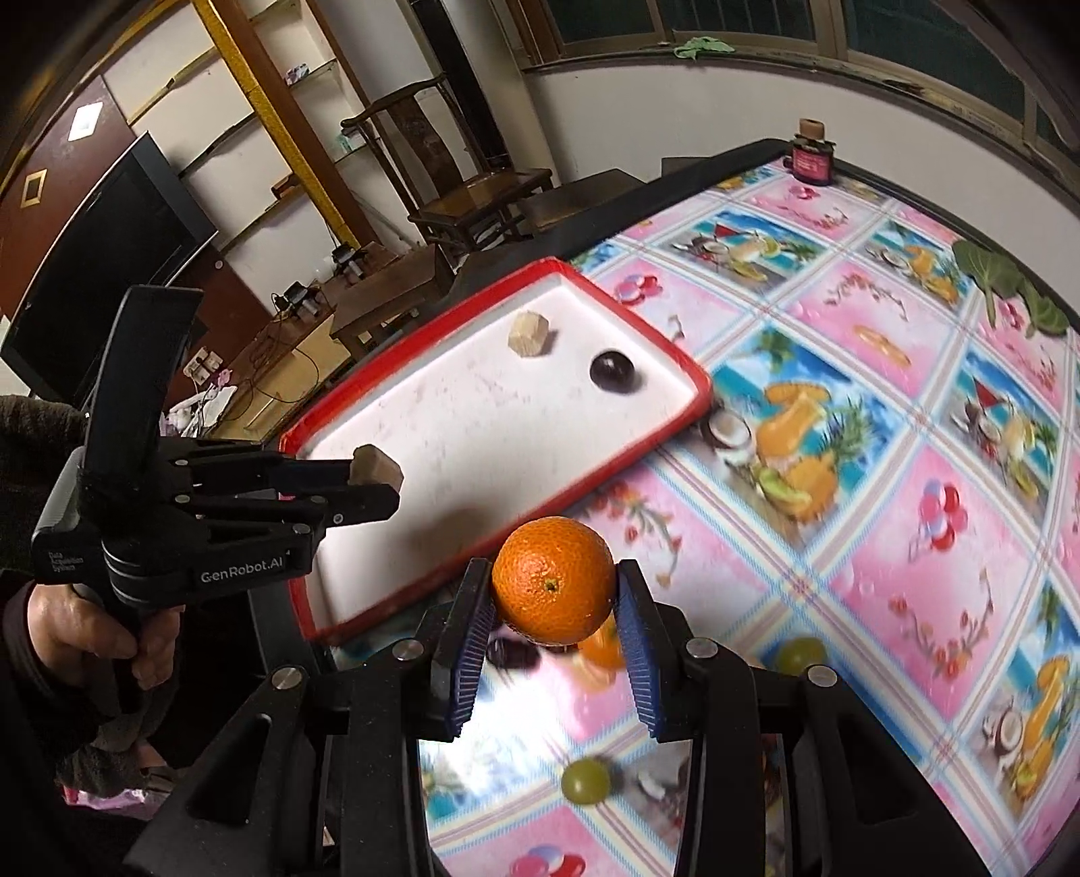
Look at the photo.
Please work out how wide the dark wrinkled fruit at pixel x=613, y=372 is. In centimetres, please.
Answer:
About 3.0 cm.
From where this photo was taken, how far away is the tan chunk at pixel x=526, y=339? In centimetres, please.
Answer:
About 29.6 cm.
Estimate how far from the lens the dark wrinkled fruit at pixel x=613, y=372 is. In centimetres, please.
Answer:
About 25.8 cm.
